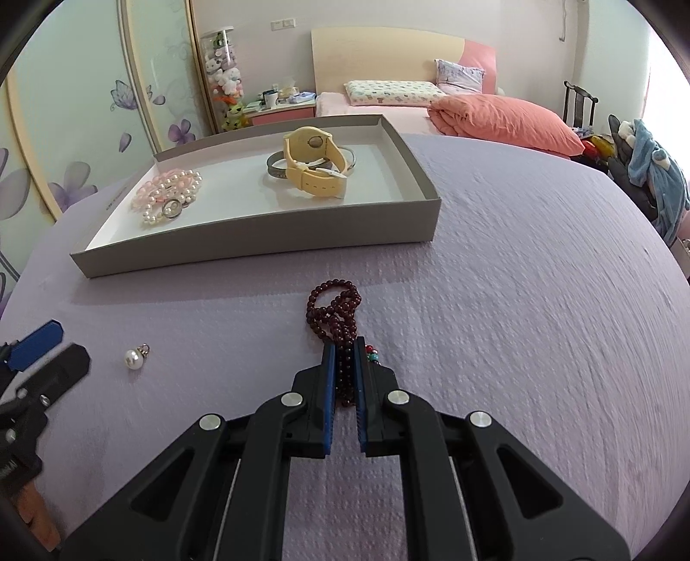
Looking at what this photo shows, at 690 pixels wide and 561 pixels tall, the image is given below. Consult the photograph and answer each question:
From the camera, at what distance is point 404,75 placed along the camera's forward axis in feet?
5.023

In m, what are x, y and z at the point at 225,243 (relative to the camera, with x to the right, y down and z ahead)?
(-0.078, -0.024, 0.161)

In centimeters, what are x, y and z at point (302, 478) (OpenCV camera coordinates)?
(-1.8, 8.5, 9.0)

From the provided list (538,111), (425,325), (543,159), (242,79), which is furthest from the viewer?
(242,79)

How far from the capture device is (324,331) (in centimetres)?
13.7

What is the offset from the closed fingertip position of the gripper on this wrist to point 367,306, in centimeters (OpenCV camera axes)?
(1.1, -2.2, 1.8)

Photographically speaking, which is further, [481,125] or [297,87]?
[297,87]

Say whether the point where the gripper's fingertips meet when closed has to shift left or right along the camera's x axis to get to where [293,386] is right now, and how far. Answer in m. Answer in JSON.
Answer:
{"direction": "left", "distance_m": 0.019}

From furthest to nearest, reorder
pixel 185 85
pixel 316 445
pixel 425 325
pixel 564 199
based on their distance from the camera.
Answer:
pixel 185 85 → pixel 564 199 → pixel 425 325 → pixel 316 445

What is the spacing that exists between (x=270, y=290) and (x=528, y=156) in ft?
1.298

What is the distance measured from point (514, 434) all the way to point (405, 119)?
4.779 feet

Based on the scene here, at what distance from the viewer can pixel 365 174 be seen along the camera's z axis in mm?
238

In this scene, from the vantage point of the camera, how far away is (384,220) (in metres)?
0.158

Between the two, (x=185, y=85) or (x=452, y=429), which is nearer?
(x=452, y=429)

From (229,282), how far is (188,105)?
1966mm

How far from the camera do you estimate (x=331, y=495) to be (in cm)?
8.5

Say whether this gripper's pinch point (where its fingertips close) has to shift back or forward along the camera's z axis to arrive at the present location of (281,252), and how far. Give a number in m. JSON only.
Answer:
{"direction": "forward", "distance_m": 0.043}

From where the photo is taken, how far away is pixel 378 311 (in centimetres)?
14.4

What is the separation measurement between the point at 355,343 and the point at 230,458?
0.071 m

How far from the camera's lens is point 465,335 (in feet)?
0.432

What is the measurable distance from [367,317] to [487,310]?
0.072 m

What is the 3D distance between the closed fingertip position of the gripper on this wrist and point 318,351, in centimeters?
1.4

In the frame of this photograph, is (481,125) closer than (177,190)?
No

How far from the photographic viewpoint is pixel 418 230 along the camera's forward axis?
0.545 ft

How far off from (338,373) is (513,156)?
367 mm

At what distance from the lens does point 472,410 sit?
0.344ft

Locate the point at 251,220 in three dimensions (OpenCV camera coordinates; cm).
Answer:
(-5.5, -3.5, 14.9)
